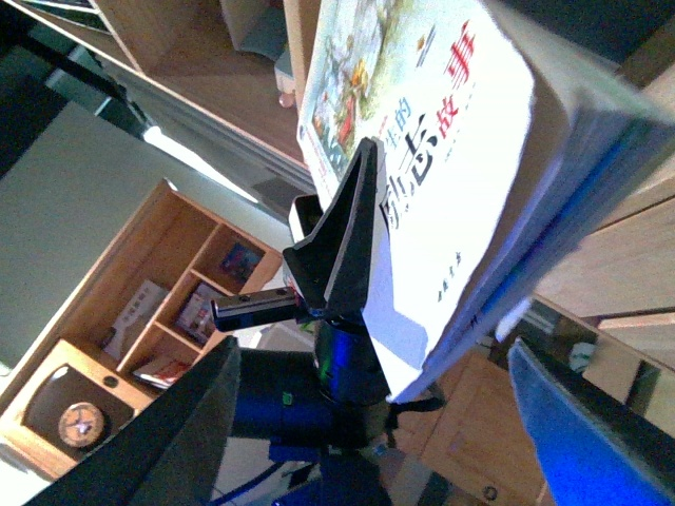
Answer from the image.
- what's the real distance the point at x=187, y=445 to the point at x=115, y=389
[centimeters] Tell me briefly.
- Close to 161.1 cm.
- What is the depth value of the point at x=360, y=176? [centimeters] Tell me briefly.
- Roughly 18.7 cm.
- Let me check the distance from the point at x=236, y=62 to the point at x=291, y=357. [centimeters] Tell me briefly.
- It comes to 56.9 cm.
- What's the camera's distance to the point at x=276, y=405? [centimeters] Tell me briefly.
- Looks like 27.4 cm.
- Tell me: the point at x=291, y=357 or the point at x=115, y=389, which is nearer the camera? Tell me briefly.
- The point at x=291, y=357.
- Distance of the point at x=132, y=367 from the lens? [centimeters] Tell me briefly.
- Estimated at 152.8 cm.
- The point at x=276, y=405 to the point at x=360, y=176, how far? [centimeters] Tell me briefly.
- Looks like 16.7 cm.
